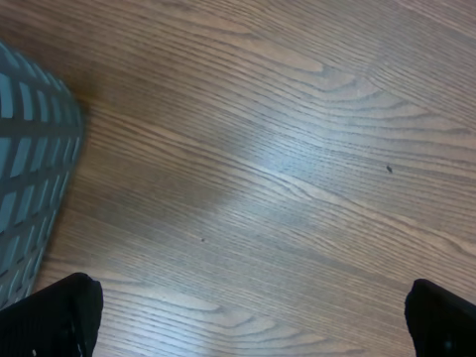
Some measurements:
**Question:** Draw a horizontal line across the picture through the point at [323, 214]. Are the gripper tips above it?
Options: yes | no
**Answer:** no

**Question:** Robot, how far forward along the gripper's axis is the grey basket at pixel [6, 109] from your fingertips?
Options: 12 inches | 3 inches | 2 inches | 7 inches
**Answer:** 3 inches

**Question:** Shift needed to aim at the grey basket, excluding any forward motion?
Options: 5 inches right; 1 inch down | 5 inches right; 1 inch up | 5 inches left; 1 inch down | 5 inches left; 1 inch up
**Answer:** 5 inches left; 1 inch up

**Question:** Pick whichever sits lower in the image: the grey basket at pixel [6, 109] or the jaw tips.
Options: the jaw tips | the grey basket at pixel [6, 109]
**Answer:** the jaw tips

